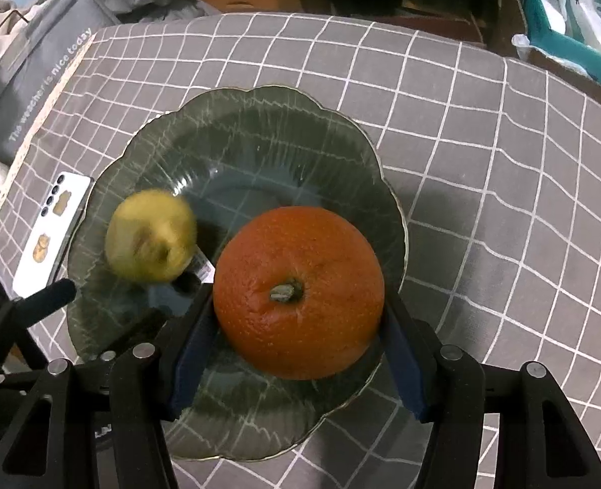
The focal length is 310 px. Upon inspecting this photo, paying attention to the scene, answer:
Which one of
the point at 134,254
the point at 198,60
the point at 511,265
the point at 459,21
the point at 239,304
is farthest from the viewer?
the point at 459,21

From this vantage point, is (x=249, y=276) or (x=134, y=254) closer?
(x=249, y=276)

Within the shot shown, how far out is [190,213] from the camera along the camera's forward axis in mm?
190

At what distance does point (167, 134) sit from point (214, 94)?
0.157 feet

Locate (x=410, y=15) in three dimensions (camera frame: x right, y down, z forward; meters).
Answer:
(0.251, -0.505, 0.522)

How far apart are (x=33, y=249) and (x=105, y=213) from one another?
0.157 metres

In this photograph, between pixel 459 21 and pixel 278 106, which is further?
pixel 459 21

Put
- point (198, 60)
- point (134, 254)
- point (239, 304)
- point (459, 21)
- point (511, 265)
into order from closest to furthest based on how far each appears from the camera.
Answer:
point (239, 304) → point (511, 265) → point (134, 254) → point (198, 60) → point (459, 21)

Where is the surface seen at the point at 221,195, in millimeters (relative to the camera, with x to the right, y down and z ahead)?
(-60, -37, 229)

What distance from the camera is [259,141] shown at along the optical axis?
20.8 centimetres

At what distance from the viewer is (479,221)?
0.159 meters

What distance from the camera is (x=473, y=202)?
0.533 ft

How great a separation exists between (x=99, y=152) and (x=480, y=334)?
390 mm

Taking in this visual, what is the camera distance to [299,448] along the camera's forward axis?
0.540 feet

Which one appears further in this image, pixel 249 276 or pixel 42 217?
pixel 42 217

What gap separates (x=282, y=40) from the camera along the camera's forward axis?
0.235 metres

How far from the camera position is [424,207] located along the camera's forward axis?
0.576ft

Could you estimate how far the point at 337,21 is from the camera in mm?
223

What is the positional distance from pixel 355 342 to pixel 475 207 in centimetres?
12.2

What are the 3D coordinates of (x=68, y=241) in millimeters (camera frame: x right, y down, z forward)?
(-244, 4, 260)

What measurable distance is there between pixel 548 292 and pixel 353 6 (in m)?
0.679

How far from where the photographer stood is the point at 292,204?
0.211m

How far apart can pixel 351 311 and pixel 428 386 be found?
3.3 centimetres
